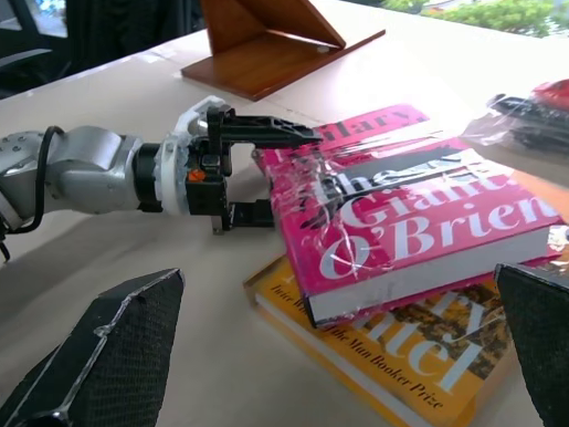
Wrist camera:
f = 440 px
- Nearer to camera: point column 86, row 184, or point column 145, row 25?
a. point column 86, row 184 b. point column 145, row 25
- a.
- Can you see whether point column 241, row 95 or point column 222, row 311 is farther from the camera?
a. point column 241, row 95 b. point column 222, row 311
- a.
- Work out how far point column 486, row 200 is from the camera's viewpoint.
a. 8cm b. 14cm c. 45cm d. 25cm
- d.
- How much distance separates the camera from point column 446, row 257?
a. 14cm b. 23cm c. 39cm d. 8cm
- b.
